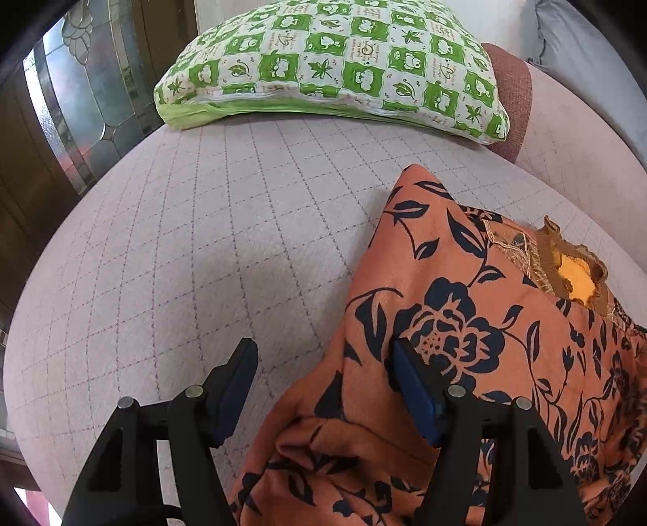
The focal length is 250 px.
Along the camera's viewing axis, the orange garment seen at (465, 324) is 4.5 in out.
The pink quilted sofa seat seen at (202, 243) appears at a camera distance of 6.7 in.
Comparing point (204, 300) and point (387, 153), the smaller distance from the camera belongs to point (204, 300).
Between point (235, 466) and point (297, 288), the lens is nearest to point (235, 466).
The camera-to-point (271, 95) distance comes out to 8.9 in.
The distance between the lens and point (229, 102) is 9.2 in.
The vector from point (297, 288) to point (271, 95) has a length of 9.3 in.
